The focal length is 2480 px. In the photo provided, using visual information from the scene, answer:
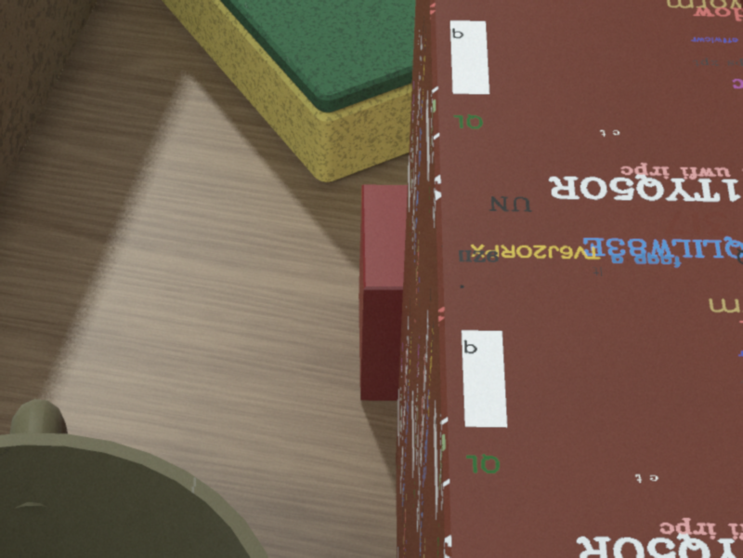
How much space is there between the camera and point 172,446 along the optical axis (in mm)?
588

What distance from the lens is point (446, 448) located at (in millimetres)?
343

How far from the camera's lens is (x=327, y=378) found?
605 mm

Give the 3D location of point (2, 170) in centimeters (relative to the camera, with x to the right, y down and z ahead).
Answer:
(-9.7, -2.8, 64.8)

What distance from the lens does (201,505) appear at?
44.2 cm

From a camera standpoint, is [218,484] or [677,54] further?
[218,484]

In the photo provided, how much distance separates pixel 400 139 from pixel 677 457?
0.325 metres

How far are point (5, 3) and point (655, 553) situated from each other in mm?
342

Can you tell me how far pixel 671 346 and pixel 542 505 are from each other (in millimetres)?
37

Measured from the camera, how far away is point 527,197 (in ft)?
1.247

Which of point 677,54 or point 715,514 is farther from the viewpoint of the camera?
point 677,54

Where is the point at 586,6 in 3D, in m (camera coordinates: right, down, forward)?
(0.036, -0.046, 0.415)

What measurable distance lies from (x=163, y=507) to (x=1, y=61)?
21.3cm

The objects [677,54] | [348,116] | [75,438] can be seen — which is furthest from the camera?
[348,116]

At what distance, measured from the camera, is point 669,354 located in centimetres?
35.6

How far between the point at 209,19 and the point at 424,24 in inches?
9.86

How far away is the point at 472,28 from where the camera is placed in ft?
1.346

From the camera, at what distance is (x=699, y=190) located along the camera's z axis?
0.382 m

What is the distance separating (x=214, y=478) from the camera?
581mm

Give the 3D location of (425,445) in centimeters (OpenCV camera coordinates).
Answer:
(0.9, 2.7, 40.3)

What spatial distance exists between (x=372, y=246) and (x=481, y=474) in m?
0.247

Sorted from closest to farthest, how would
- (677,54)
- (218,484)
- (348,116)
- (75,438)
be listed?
(677,54), (75,438), (218,484), (348,116)
